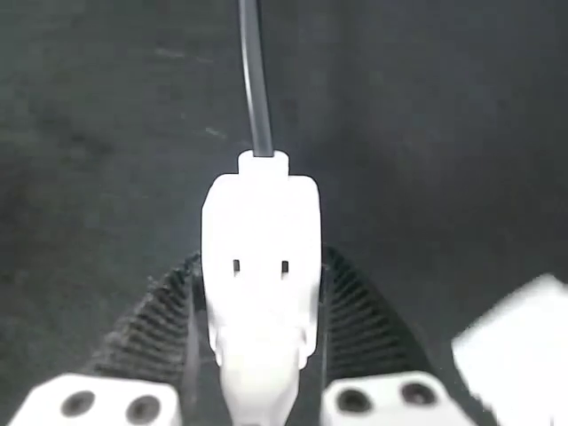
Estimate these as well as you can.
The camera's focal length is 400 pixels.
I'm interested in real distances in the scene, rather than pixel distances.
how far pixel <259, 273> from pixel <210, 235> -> 17 mm
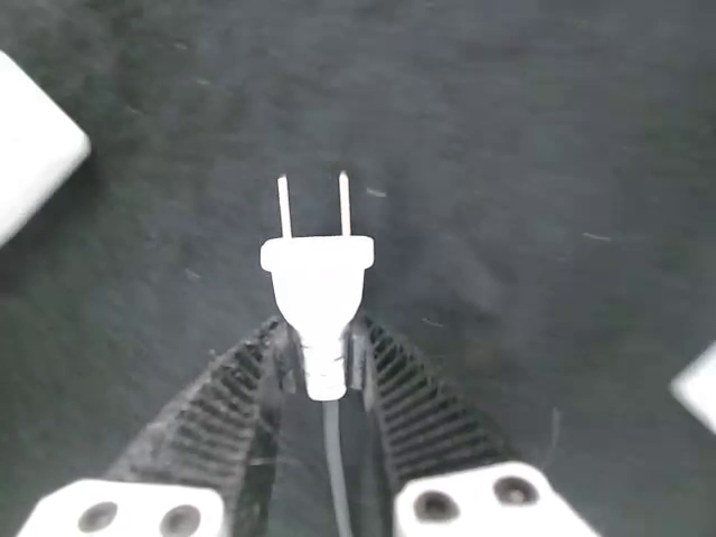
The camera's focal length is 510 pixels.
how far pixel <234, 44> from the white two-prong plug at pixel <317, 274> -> 56 mm
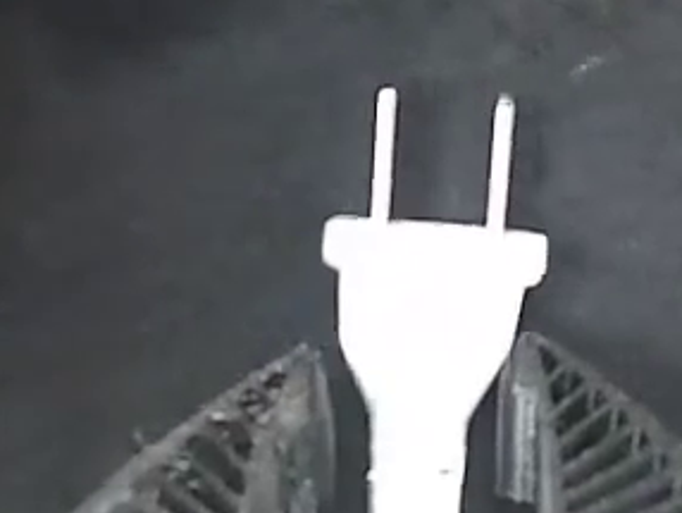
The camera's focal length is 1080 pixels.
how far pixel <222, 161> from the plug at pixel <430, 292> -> 30 mm
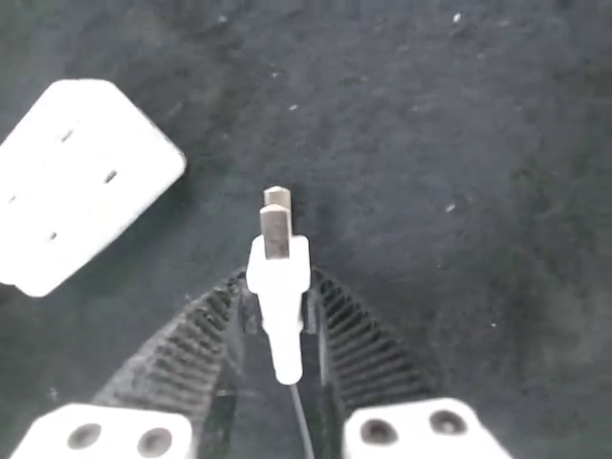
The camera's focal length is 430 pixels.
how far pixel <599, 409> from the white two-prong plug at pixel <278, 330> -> 101 mm
